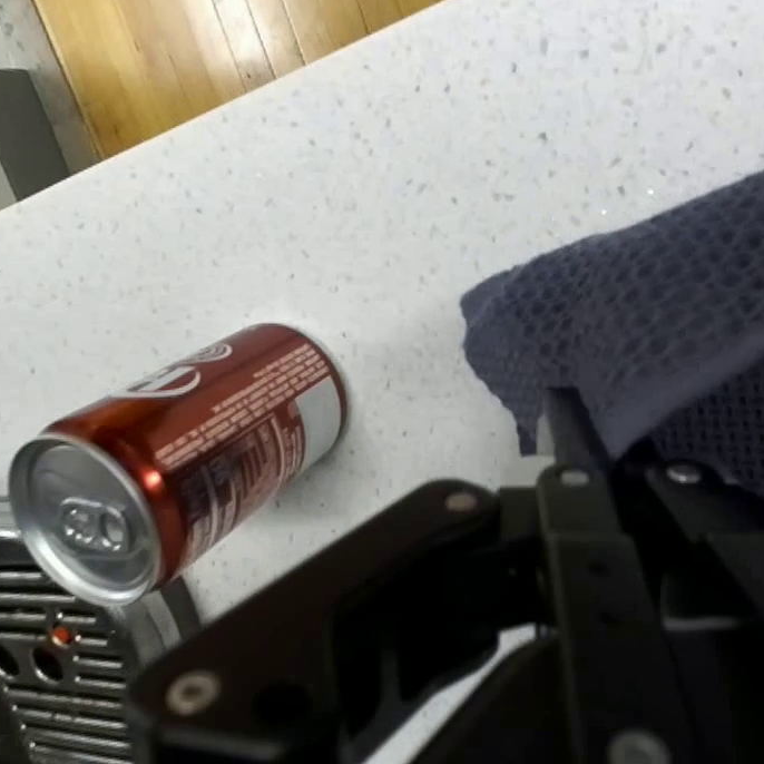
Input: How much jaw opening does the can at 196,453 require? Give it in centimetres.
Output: 5.2 cm
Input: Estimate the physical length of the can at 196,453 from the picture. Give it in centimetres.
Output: 11.2 cm
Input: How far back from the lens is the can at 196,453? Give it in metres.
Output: 0.232 m
